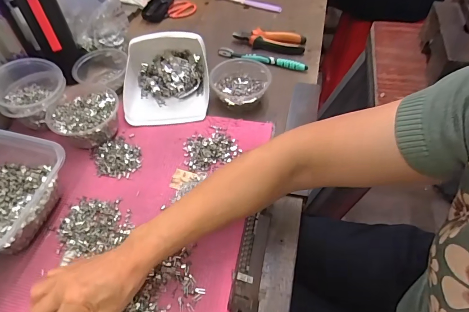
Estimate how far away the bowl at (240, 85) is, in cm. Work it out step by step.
Opposite edges: (209, 81), (271, 81)
Physical span parallel to the image plane ≈ 11.3 cm
Span in pixels = 271 − 209 = 62 px
Focal length ≈ 330 px
Distance = focal length × physical span ÷ span in pixels = 330 × 11.3 ÷ 62 = 60.1 cm
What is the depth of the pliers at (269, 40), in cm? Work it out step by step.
Opposite edges: (232, 35), (305, 45)
Physical span parallel to the image plane ≈ 15.5 cm
Span in pixels = √((305 − 232)² + (45 − 35)²) = 74 px
Distance = focal length × physical span ÷ span in pixels = 330 × 15.5 ÷ 74 = 69.1 cm
